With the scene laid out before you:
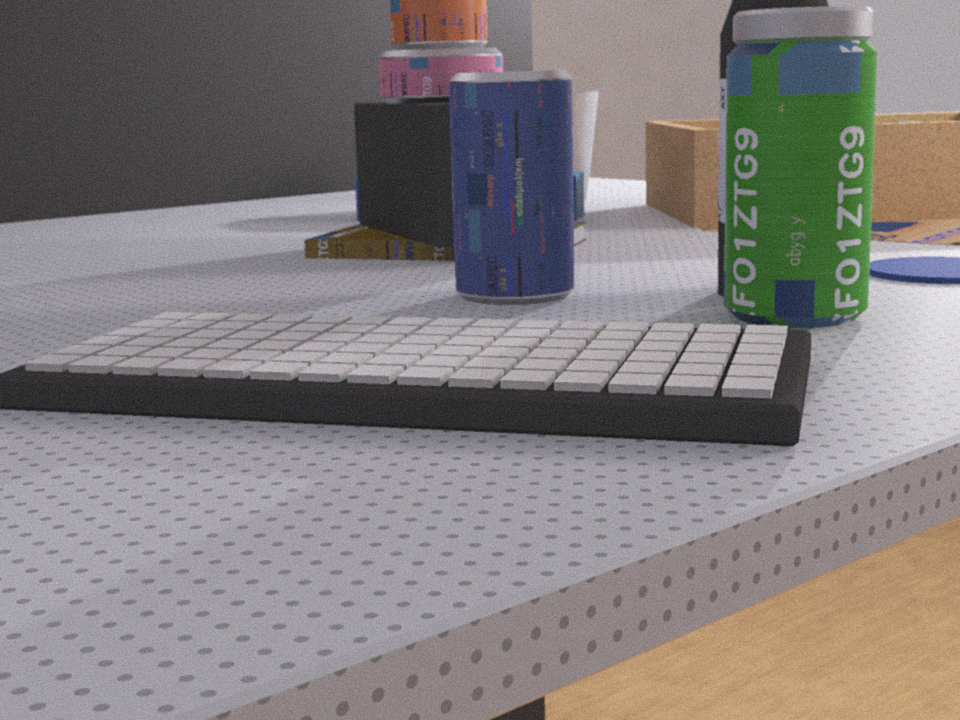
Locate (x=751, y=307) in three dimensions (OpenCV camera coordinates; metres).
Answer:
(0.129, -0.025, 0.618)

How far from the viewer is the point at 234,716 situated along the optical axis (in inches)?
10.30

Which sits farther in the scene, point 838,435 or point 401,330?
point 401,330

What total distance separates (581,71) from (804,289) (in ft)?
15.174

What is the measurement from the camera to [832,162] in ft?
1.944

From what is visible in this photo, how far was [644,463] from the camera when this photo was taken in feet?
1.344

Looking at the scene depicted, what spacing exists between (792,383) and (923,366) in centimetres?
10.9

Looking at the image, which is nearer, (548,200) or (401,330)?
(401,330)

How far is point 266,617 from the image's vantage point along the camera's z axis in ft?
0.985

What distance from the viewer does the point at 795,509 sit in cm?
37.5

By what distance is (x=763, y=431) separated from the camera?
0.423 meters

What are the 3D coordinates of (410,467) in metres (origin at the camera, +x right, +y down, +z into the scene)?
(-0.022, 0.034, 0.413)

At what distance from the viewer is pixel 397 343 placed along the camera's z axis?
530 mm

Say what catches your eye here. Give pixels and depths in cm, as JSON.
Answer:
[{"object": "keyboard", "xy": [437, 375], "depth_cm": 46.3}, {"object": "jar", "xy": [799, 166], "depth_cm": 59.3}]

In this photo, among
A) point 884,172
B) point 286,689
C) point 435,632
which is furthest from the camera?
point 884,172

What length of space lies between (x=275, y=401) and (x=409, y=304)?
248mm

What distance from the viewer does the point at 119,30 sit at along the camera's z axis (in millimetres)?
1245

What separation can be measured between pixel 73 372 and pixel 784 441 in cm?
26.6
